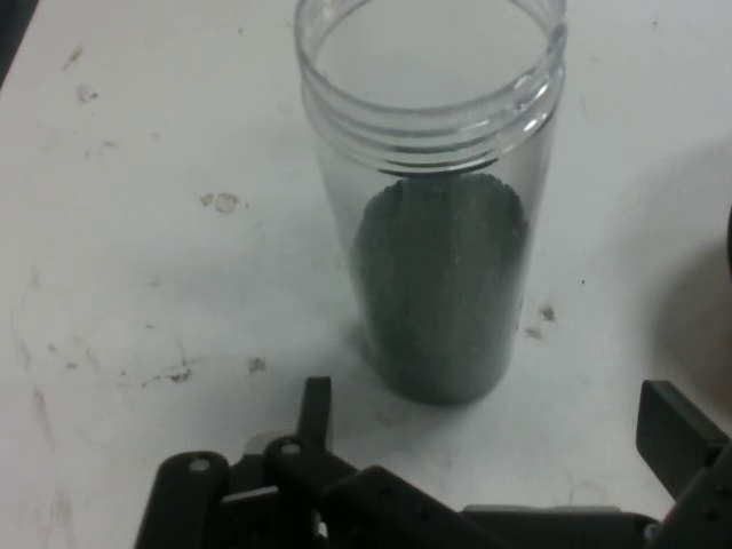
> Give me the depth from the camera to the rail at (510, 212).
not found
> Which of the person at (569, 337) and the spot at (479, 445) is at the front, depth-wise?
no person in view
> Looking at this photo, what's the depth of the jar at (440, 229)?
18.3cm
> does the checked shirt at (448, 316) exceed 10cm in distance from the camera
not in frame
